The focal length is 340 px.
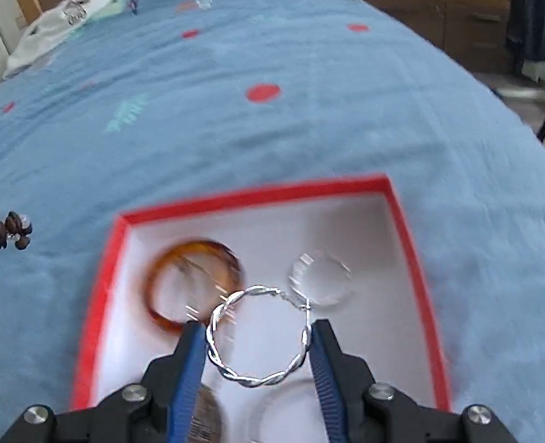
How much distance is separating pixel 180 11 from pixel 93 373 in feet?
3.262

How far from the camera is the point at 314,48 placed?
492 mm

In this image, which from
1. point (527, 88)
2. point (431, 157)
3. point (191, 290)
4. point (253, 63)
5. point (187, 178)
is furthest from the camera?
point (527, 88)

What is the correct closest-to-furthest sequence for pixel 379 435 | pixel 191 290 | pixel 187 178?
pixel 379 435, pixel 191 290, pixel 187 178

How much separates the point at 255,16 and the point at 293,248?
0.649 meters

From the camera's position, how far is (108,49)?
730 mm

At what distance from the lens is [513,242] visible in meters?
0.207

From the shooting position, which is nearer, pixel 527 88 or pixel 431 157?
pixel 431 157

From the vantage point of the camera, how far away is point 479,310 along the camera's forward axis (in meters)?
0.181

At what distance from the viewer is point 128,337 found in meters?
0.216

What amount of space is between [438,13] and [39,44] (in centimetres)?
172.3

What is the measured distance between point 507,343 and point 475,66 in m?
1.726

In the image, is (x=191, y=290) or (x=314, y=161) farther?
(x=314, y=161)

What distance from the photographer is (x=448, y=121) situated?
12.36 inches

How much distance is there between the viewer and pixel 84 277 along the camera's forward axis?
252mm

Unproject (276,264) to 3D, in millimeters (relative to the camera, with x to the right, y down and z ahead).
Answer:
(3, 30, 238)

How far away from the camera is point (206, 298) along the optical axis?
22.8 centimetres

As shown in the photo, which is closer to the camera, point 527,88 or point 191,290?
point 191,290

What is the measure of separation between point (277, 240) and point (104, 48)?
85.1cm

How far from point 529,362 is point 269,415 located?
167mm

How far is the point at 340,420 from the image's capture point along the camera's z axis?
7.2 cm

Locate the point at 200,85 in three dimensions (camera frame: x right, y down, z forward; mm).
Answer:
(-102, -199, 455)

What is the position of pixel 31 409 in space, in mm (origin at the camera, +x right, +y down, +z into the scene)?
(-61, 47, 59)
